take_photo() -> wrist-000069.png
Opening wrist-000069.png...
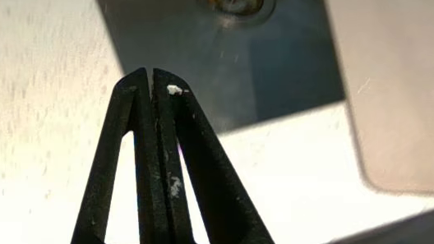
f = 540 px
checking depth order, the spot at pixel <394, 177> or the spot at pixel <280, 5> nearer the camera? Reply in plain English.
The spot at pixel <394, 177> is the nearer one.
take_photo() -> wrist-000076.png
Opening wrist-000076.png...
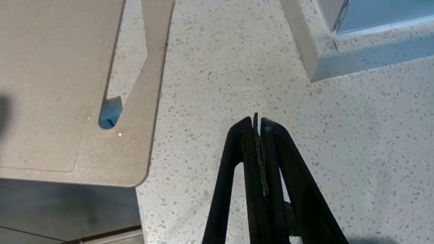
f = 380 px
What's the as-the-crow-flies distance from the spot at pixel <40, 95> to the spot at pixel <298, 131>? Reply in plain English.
My estimate is 225 mm.
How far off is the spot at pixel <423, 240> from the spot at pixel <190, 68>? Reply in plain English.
It comes to 234 mm.
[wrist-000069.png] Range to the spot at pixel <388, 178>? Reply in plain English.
I'd say 434 mm.
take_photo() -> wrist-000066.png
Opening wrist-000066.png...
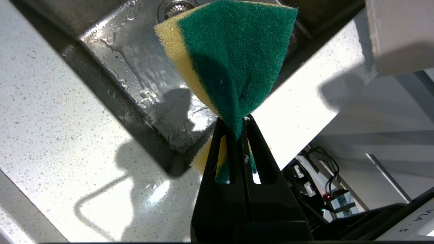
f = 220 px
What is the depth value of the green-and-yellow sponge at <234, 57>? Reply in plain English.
The depth is 86 mm.
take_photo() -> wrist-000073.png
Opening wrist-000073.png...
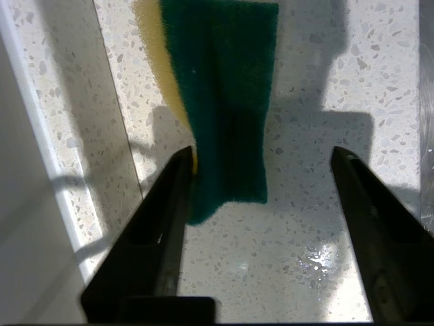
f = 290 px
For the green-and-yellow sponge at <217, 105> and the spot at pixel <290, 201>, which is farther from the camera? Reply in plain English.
The farther one is the spot at pixel <290, 201>.
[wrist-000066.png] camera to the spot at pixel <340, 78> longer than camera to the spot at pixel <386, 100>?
No
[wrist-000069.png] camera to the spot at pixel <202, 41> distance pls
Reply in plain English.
731 mm from the camera.
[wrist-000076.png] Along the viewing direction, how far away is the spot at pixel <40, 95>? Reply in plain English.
334 mm.
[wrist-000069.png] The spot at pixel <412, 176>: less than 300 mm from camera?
No
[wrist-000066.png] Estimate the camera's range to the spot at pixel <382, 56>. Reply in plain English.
About 343 mm.
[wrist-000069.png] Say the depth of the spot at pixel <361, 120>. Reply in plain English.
Depth: 456 mm.
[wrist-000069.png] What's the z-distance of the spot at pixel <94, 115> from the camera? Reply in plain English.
403 mm, roughly.
